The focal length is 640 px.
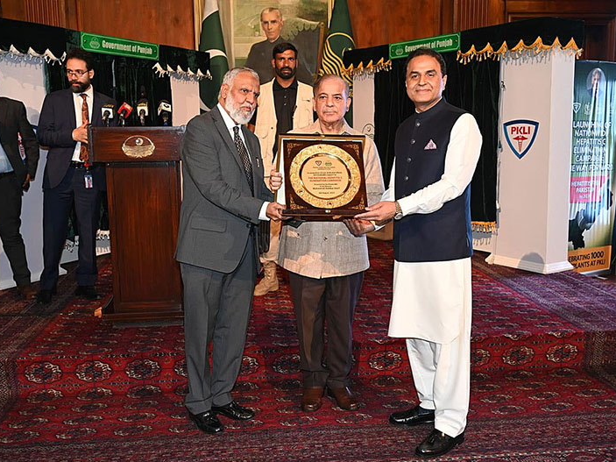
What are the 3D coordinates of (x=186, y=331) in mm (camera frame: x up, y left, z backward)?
(-471, 569, -2975)

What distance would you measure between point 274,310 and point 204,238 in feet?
6.03

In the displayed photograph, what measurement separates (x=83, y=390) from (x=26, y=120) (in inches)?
86.3

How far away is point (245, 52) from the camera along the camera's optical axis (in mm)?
7660

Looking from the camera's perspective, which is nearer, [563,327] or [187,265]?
[187,265]

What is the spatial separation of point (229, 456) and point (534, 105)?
166 inches

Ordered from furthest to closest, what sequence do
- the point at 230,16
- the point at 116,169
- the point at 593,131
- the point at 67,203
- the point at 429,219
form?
1. the point at 230,16
2. the point at 593,131
3. the point at 67,203
4. the point at 116,169
5. the point at 429,219

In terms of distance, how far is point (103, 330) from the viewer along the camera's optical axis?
4096 mm

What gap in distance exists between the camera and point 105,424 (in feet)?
10.4

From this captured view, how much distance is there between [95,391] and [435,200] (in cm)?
224

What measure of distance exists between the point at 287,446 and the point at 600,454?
139 cm

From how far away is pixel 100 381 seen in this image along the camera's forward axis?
3.61 metres

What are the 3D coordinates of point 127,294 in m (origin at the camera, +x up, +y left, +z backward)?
(-0.41, 1.16, -4.11)

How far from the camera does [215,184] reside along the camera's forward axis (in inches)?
108

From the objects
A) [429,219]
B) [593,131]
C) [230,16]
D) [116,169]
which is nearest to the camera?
[429,219]

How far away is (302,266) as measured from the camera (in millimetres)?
3065

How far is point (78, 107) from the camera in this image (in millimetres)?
4527

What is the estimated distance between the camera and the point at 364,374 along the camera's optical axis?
3791mm

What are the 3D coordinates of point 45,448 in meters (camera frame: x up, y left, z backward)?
(-0.99, 1.20, -2.91)

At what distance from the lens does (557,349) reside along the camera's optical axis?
155 inches

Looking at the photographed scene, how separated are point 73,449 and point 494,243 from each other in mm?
4422

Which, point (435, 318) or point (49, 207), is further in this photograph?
point (49, 207)

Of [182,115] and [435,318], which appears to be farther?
[182,115]
